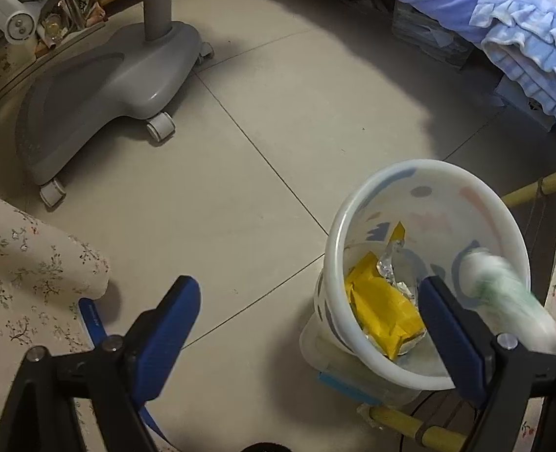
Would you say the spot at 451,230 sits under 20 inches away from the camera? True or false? True.
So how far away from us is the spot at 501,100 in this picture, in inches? 26.4 inches.
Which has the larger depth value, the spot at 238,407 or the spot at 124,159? The spot at 124,159.
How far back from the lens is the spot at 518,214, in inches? 20.8 inches.
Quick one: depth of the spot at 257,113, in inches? 25.6 inches.
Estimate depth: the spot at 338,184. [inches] 22.6 inches.
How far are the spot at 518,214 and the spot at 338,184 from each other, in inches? 17.2 inches.
